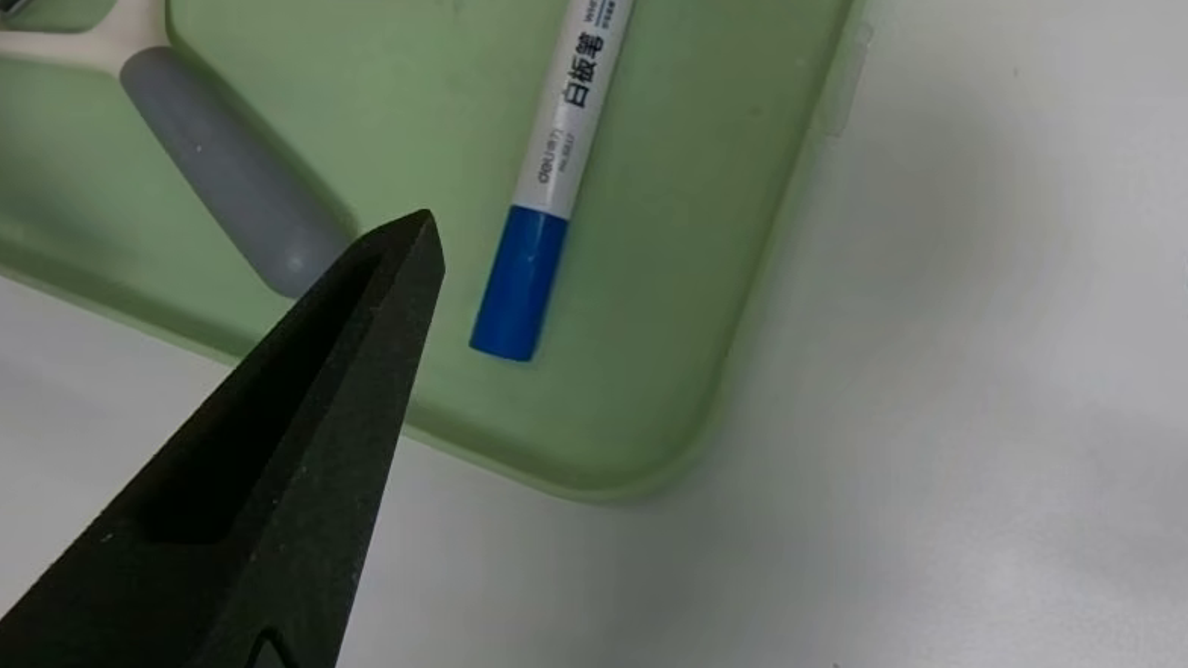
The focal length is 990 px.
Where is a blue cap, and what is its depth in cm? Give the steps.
Location: (509, 320)
Edges: (499, 357), (540, 213)
Apparent size = √((540 − 499)² + (357 − 213)²) = 150 px
Physical size ≈ 3.8 cm
Distance = focal length × physical size ÷ apparent size = 990 × 3.8 ÷ 150 = 25.1 cm
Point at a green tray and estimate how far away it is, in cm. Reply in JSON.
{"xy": [367, 21], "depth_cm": 27.5}
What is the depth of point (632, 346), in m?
0.26
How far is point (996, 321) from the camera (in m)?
0.25
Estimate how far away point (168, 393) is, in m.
0.28
